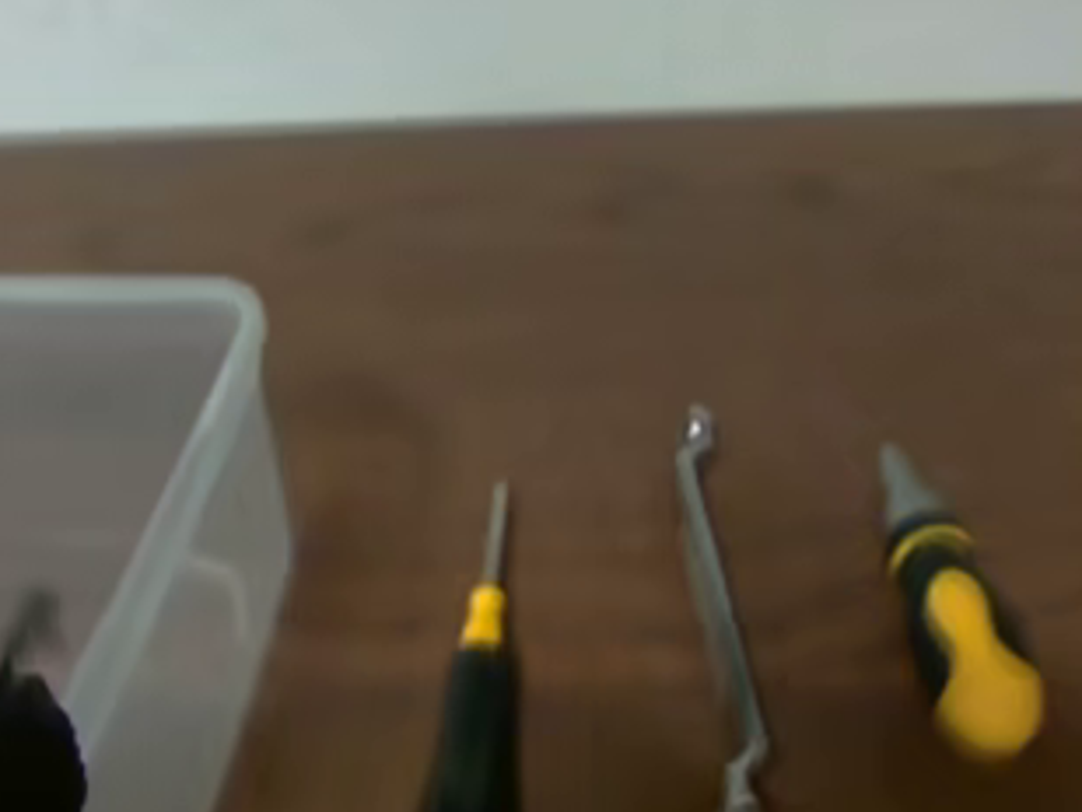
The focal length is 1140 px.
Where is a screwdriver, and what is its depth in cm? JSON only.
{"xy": [964, 635], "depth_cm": 30.7}
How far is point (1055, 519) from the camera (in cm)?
37.5
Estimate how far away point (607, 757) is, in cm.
31.5
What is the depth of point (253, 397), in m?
0.307
